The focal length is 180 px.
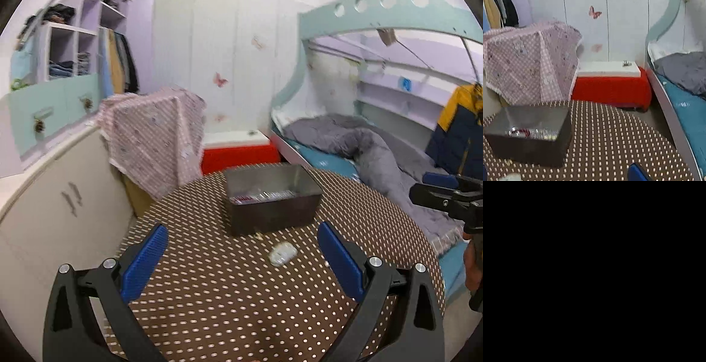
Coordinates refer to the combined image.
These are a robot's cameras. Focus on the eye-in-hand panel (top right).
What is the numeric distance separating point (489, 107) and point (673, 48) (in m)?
1.71

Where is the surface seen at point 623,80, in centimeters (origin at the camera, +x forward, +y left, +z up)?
(148.8, -24.9, 8.3)

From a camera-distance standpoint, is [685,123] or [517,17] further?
[517,17]

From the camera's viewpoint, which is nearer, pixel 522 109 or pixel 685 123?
pixel 522 109

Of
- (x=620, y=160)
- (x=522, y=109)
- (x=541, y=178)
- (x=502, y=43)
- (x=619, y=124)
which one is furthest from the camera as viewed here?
(x=502, y=43)

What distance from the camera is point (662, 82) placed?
4.116ft

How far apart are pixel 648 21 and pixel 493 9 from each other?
136.7cm

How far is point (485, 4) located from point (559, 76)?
82.1 centimetres

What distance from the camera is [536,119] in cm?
29.1

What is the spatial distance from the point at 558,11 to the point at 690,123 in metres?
1.44

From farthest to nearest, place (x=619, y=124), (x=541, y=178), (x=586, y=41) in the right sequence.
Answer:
(x=586, y=41) → (x=619, y=124) → (x=541, y=178)

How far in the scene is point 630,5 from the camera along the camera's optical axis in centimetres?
151.4

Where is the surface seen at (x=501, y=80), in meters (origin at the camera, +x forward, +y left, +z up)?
(1.101, 0.639, 0.084)

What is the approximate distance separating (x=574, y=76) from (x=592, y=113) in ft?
3.59

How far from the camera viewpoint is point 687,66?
125.2 centimetres

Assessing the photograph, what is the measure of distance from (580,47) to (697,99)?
1.17 meters

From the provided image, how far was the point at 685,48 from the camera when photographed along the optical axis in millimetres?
1631

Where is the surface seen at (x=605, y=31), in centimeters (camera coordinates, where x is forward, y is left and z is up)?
(164.6, -12.4, 57.3)

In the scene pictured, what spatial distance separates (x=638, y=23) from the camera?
1589 millimetres

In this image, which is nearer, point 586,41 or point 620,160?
point 620,160

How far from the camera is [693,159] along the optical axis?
2.151 ft

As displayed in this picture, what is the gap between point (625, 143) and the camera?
0.33m

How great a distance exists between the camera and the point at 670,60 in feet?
4.48
